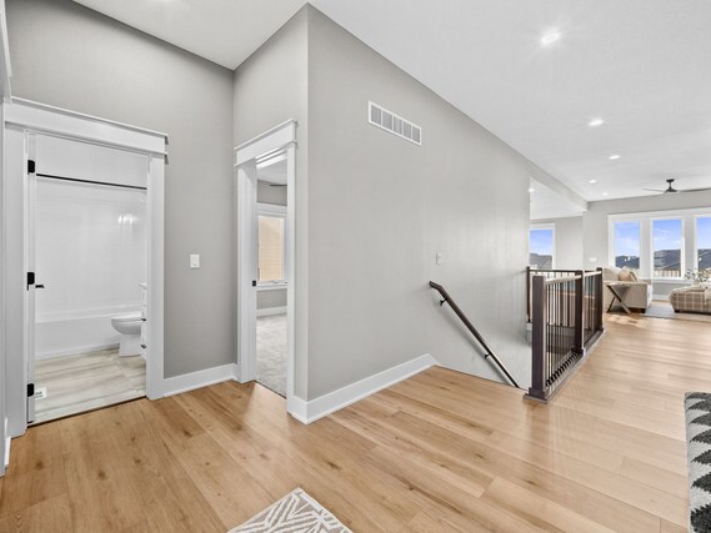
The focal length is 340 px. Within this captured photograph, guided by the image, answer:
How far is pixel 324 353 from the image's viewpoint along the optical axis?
2.48m

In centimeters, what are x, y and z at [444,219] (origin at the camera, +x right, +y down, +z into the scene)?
(101, -53, 372)

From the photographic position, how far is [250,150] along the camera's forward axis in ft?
9.76

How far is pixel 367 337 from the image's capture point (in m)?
2.78

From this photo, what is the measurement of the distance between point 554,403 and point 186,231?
332 cm

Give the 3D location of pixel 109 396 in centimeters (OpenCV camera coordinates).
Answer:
(-203, 108, 289)

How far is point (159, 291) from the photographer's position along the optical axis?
279 cm

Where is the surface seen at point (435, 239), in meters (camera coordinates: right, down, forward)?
(0.87, -0.30, 3.57)

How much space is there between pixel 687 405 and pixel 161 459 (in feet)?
8.97

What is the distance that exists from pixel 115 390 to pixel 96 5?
9.82 ft

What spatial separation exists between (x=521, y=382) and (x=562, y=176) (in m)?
4.65

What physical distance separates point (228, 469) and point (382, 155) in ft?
8.29

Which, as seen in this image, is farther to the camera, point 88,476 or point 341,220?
point 341,220

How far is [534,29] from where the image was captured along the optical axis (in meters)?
2.54

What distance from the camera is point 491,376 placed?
4.68 metres

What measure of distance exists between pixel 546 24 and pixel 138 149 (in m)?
3.29

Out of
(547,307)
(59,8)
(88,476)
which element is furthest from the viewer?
(547,307)

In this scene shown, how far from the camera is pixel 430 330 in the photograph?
11.3ft

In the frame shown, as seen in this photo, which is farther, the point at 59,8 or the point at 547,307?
the point at 547,307

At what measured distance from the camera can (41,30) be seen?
91.9 inches

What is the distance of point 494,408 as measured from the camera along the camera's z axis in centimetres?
239

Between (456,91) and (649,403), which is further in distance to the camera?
(456,91)

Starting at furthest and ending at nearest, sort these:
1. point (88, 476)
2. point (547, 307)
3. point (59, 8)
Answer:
point (547, 307) → point (59, 8) → point (88, 476)
